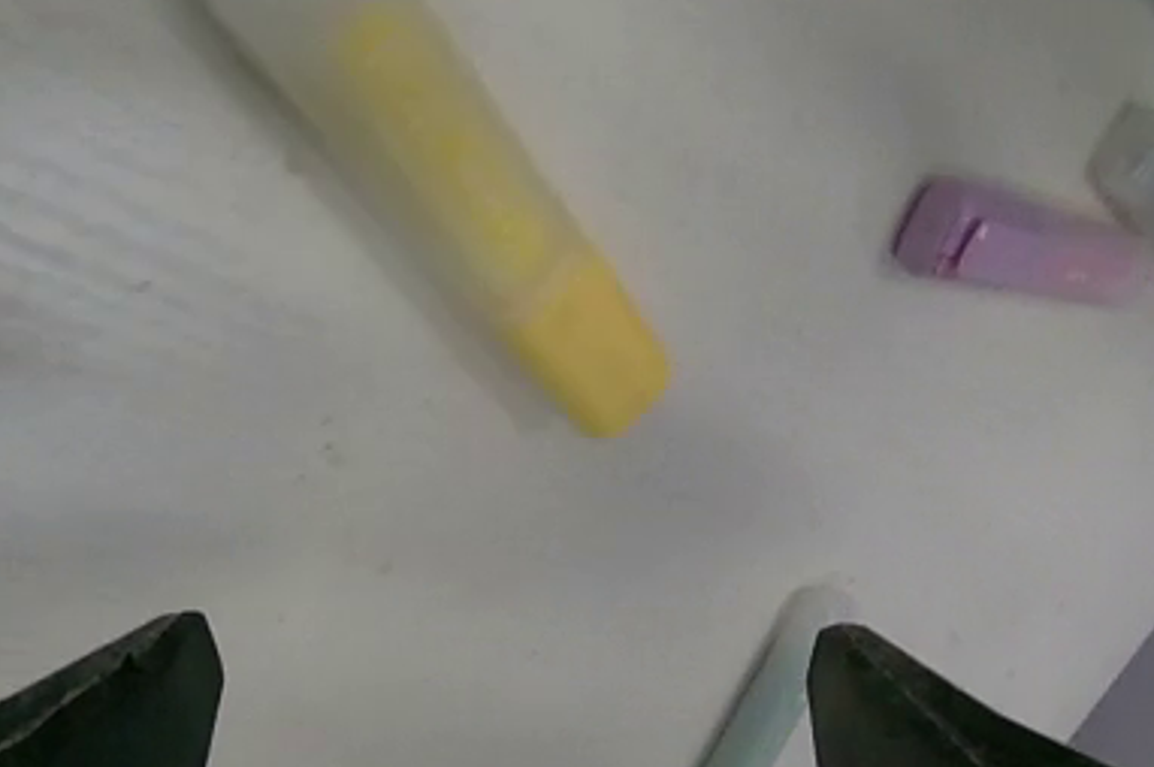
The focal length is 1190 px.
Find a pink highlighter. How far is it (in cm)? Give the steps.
Position in the image: (968, 231)
Opposite edges: (1018, 289), (1034, 203)
Span in the image = sqrt((1034 - 1018)^2 + (289 - 203)^2) = 87 px
Real span: about 2.2 cm
Depth = focal length * real span / span in the image = 1190 * 2.2 / 87 = 30.1 cm
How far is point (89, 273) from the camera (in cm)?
16.9
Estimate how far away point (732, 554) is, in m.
0.324
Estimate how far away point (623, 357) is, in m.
0.223
